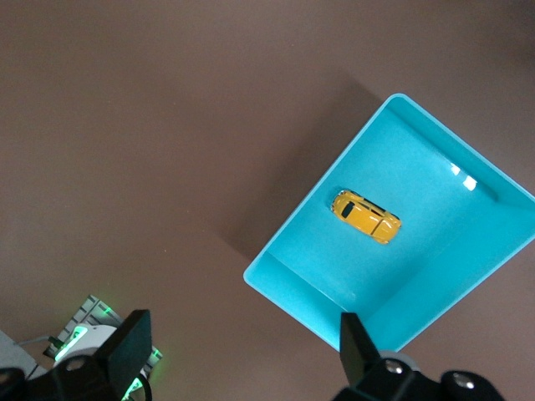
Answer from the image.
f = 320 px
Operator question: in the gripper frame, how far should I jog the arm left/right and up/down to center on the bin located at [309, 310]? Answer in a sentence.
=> You'd move 7.6 cm to the right and 14.4 cm down.
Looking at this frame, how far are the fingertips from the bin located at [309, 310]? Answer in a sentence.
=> The gap is 35.6 cm.
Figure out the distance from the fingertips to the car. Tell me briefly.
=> About 34.6 cm from the car.
